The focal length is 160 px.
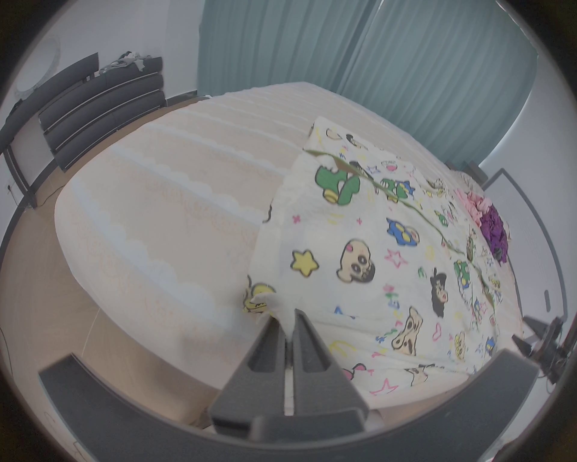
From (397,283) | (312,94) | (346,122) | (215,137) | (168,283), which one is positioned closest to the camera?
(168,283)

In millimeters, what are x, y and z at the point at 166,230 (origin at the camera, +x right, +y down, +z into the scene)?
(-94, -1, 102)

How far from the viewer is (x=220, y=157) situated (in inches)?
6.54

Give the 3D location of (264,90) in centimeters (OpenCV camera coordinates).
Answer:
(-8.5, -49.1, 42.9)

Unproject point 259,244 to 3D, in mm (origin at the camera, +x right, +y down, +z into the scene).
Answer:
(-21, 10, 115)

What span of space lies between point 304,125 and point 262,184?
22.5 cm

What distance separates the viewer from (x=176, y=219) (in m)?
0.109

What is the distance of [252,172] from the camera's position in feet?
0.535

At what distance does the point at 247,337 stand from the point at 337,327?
0.197 feet

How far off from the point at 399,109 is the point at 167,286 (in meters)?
1.829

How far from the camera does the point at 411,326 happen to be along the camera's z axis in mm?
104

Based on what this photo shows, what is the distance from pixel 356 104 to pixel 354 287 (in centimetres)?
118.5

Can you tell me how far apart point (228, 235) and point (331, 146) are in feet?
0.641

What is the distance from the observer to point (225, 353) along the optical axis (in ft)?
0.246

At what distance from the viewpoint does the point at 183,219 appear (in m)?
0.111

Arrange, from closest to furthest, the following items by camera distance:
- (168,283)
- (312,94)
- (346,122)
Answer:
(168,283) → (346,122) → (312,94)

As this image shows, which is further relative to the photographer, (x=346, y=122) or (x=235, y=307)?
(x=346, y=122)

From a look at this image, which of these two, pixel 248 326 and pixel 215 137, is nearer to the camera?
pixel 248 326

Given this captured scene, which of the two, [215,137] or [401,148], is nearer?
[215,137]

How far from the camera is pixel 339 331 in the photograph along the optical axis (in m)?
0.092

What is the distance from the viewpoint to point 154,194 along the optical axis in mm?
114

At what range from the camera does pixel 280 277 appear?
0.341 feet

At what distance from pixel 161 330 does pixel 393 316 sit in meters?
0.172
